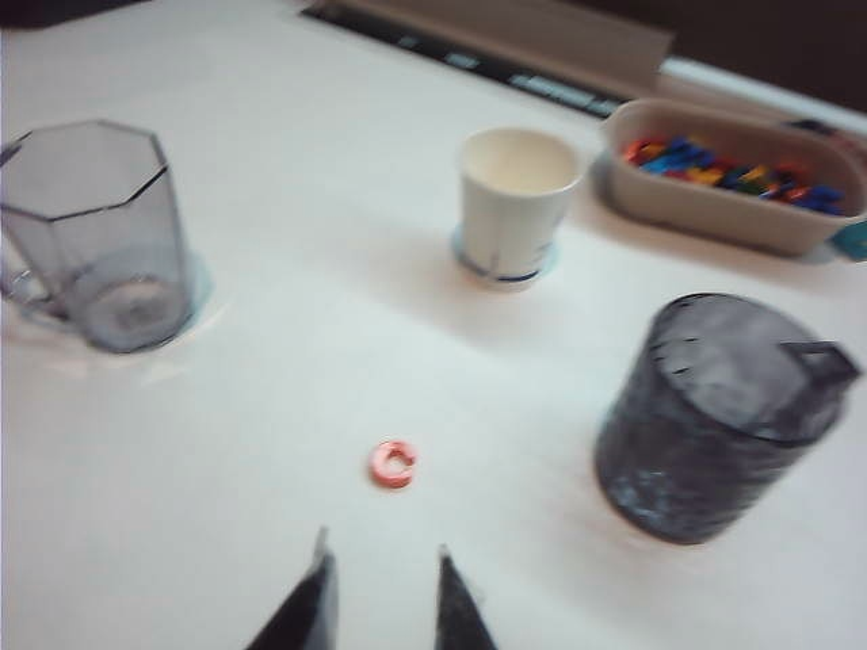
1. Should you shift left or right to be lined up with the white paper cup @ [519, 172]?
right
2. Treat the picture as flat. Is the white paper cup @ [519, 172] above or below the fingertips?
above
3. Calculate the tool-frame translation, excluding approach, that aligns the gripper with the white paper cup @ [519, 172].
right 0.052 m, down 0.042 m
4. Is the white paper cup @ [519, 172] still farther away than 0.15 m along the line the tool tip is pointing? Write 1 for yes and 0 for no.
1
